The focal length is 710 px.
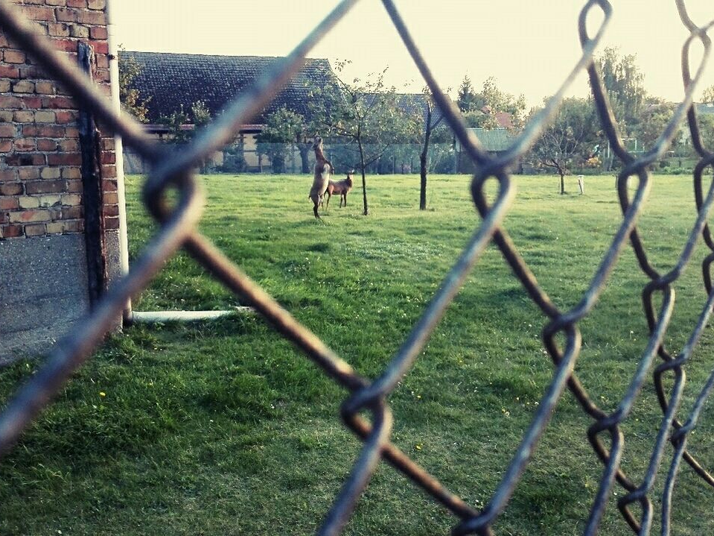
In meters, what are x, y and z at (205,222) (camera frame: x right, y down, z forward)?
(-2.45, -0.74, 11.43)

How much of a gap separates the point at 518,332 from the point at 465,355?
2.79 ft

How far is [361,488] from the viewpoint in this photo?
54 cm

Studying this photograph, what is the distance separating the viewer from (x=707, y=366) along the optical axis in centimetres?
509

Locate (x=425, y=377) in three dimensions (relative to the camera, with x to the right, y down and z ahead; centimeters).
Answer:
(46, 73, 475)

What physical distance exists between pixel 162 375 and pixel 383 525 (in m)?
2.05

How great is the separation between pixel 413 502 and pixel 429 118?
1455 centimetres

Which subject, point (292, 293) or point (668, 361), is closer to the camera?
point (668, 361)

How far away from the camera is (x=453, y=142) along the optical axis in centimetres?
2923

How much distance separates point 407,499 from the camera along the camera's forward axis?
10.5ft

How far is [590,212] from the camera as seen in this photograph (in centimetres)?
1464

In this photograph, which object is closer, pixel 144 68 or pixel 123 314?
pixel 123 314

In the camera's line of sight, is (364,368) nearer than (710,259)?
No

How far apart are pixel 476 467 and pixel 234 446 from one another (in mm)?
1234

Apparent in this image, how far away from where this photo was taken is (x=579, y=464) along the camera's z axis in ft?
11.8

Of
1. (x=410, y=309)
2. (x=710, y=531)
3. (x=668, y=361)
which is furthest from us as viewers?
(x=410, y=309)

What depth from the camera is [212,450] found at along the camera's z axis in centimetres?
358

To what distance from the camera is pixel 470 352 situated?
530 cm

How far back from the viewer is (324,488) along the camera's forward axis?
10.9ft

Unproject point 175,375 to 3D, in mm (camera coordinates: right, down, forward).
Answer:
(-1154, 681, 4470)

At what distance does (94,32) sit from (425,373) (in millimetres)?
3213

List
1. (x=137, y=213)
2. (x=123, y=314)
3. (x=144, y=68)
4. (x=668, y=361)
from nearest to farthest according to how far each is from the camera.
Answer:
1. (x=668, y=361)
2. (x=123, y=314)
3. (x=137, y=213)
4. (x=144, y=68)

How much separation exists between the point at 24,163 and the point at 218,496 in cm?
265
